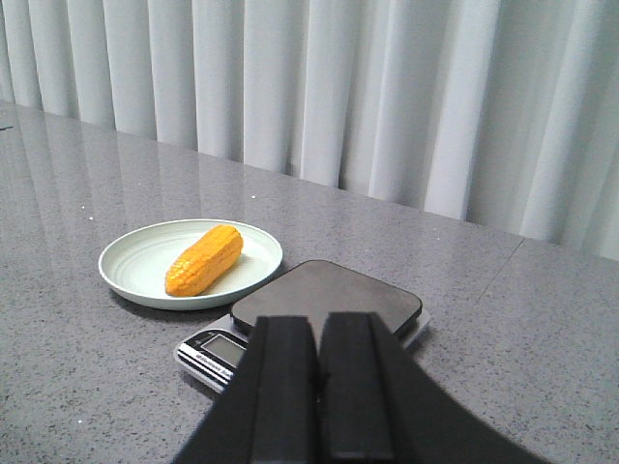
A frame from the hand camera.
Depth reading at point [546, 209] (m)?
Depth: 0.690 meters.
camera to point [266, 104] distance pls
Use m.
Maybe 0.903 meters.
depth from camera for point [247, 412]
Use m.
Around 0.073 meters.
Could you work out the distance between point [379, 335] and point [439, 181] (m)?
I'd say 0.707 meters.
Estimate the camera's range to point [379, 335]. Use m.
0.094 meters.
